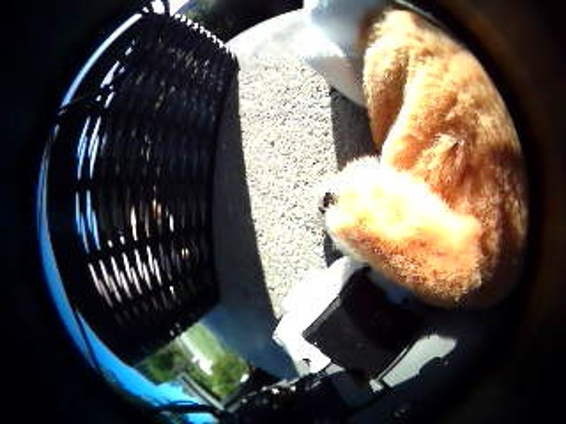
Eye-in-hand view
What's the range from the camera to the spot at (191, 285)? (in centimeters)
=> Roughly 9.6 cm
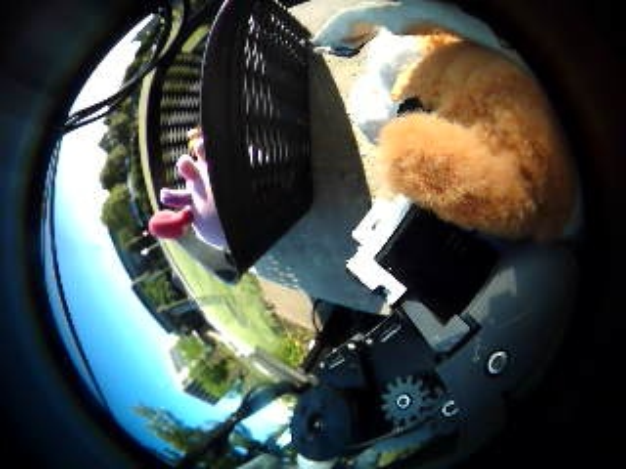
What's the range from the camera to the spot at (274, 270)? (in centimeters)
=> Roughly 36.0 cm
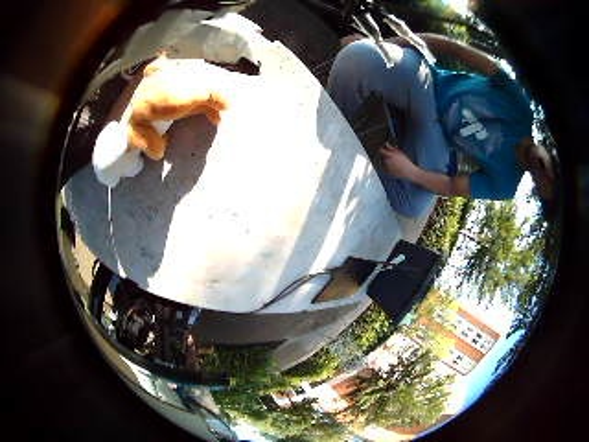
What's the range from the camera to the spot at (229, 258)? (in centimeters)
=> Roughly 24.6 cm
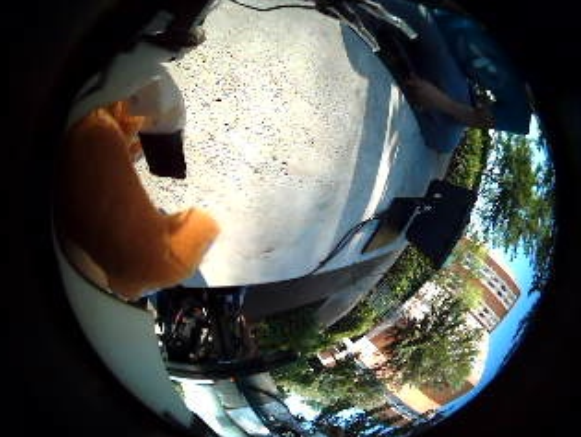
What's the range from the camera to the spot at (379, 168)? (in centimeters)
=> Roughly 28.2 cm
